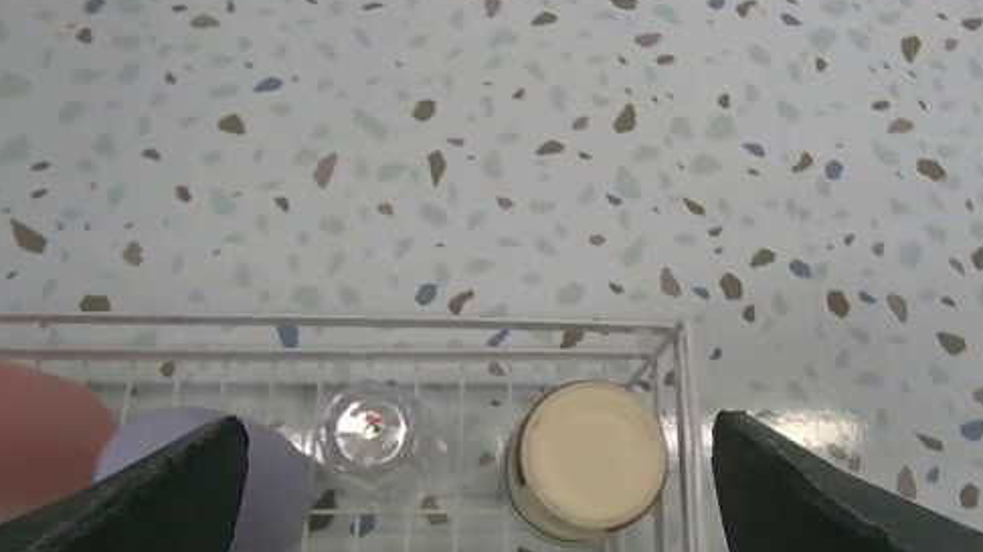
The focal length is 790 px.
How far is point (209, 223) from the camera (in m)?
0.508
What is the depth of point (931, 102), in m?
0.570
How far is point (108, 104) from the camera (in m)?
0.532
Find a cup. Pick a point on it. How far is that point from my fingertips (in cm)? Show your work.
Where the fingertips would meet: at (480, 432), depth ≈ 14.8 cm
Cup: at (585, 462), depth ≈ 34.1 cm
Ahead = object depth - fingertip depth = 34.1 - 14.8 = 19.3 cm
Right of the fingertips ≈ 3.4 cm
Down from the fingertips ≈ 4.5 cm
Total distance = √(ahead² + right² + down²) = √(19.3² + 3.4² + 4.5²) = 20.1 cm
